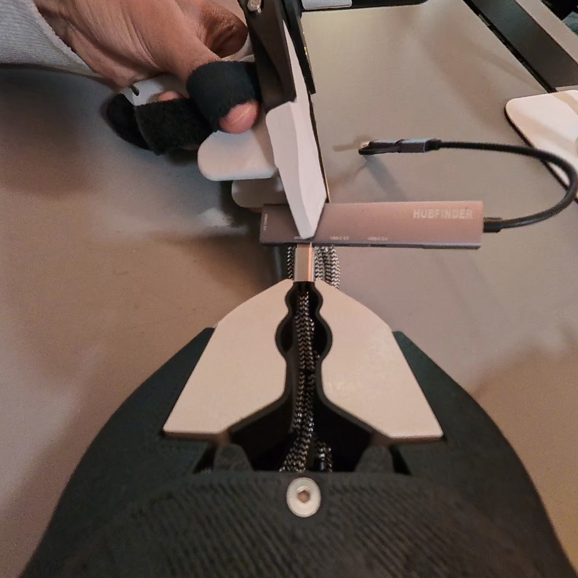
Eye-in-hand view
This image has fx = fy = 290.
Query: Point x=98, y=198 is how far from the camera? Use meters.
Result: 0.179
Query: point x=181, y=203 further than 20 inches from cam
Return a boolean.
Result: false
